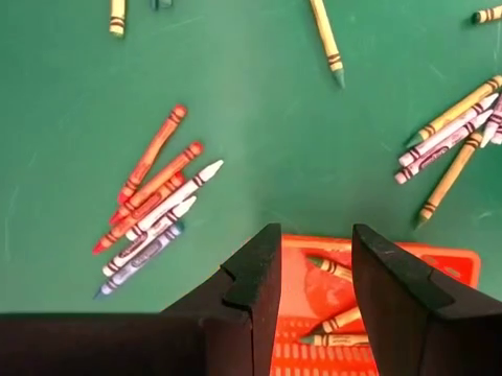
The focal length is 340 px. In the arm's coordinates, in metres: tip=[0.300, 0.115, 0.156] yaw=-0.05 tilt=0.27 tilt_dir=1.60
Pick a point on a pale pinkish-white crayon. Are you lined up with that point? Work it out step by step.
Pale pinkish-white crayon: pixel (403, 177)
Going straight down, the gripper lands at: (308, 191)
Offset right in the image ~ 0.073 m
Offset up in the image ~ 0.013 m
Image right, in the arm's axes = (cos(yaw), sin(yaw)) = (cos(-0.05), sin(-0.05)) = (0.999, -0.050)
Image up, in the arm's axes = (-sin(yaw), cos(yaw)) = (0.050, 0.999)
Move = offset right * image right + offset up * image up = 0.073 * (0.999, -0.050) + 0.013 * (0.050, 0.999) = (0.074, 0.009) m
Target = tip + move = (0.300, 0.115) + (0.074, 0.009) = (0.374, 0.124) m
Distance to move = sqrt(0.074**2 + 0.009**2) = 0.075 m
Lined up (within 0.02 m)? 0.075 >= 0.02, so no
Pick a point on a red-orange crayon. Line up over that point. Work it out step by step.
Red-orange crayon: pixel (178, 114)
Going straight down, the gripper lands at: (308, 191)
Offset right in the image ~ -0.097 m
Offset up in the image ~ 0.059 m
Image right, in the arm's axes = (cos(yaw), sin(yaw)) = (cos(-0.05), sin(-0.05)) = (0.999, -0.050)
Image up, in the arm's axes = (-sin(yaw), cos(yaw)) = (0.050, 0.999)
Move = offset right * image right + offset up * image up = -0.097 * (0.999, -0.050) + 0.059 * (0.050, 0.999) = (-0.094, 0.064) m
Target = tip + move = (0.300, 0.115) + (-0.094, 0.064) = (0.206, 0.179) m
Distance to move = sqrt((-0.094)**2 + 0.064**2) = 0.114 m
Lined up already (within 0.02 m)? 0.114 >= 0.02, so no
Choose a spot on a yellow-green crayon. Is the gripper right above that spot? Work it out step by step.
Yellow-green crayon: pixel (326, 264)
Going straight down, the gripper lands at: (308, 191)
Offset right in the image ~ 0.014 m
Offset up in the image ~ -0.056 m
Image right, in the arm's axes = (cos(yaw), sin(yaw)) = (cos(-0.05), sin(-0.05)) = (0.999, -0.050)
Image up, in the arm's axes = (-sin(yaw), cos(yaw)) = (0.050, 0.999)
Move = offset right * image right + offset up * image up = 0.014 * (0.999, -0.050) + (-0.056) * (0.050, 0.999) = (0.011, -0.057) m
Target = tip + move = (0.300, 0.115) + (0.011, -0.057) = (0.311, 0.058) m
Distance to move = sqrt(0.011**2 + (-0.057)**2) = 0.058 m
Lined up (within 0.02 m)? 0.058 >= 0.02, so no
